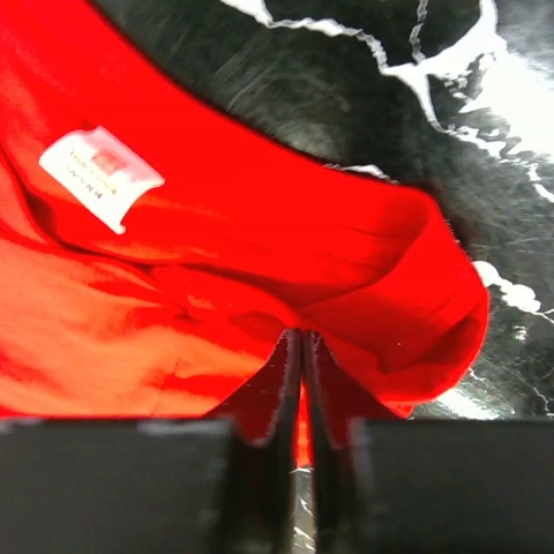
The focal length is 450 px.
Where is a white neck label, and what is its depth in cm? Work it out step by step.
Location: (102, 176)
Opposite edges: (61, 138), (135, 201)
Span in pixels = √((135 - 61)² + (201 - 138)²) = 97 px
Actual span ≈ 2.9 cm
Depth = focal length · actual span / span in pixels = 450 · 2.9 / 97 = 13.5 cm
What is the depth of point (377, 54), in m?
0.109
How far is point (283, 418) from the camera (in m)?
0.079
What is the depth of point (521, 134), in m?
0.114
